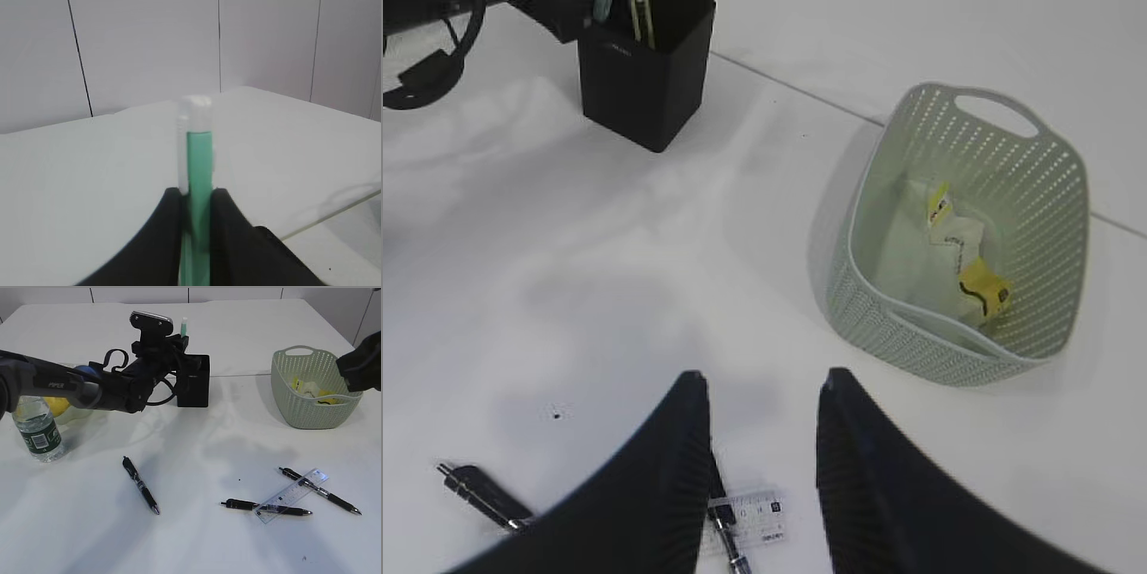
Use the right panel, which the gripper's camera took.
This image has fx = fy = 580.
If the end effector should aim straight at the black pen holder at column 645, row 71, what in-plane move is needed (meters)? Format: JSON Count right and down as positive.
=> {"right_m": -0.07, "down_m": -0.03}
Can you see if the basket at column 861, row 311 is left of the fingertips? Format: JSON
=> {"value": false}
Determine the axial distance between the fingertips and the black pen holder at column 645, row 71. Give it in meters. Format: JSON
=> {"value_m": 0.33}
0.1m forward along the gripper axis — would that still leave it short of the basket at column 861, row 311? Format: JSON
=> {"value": true}
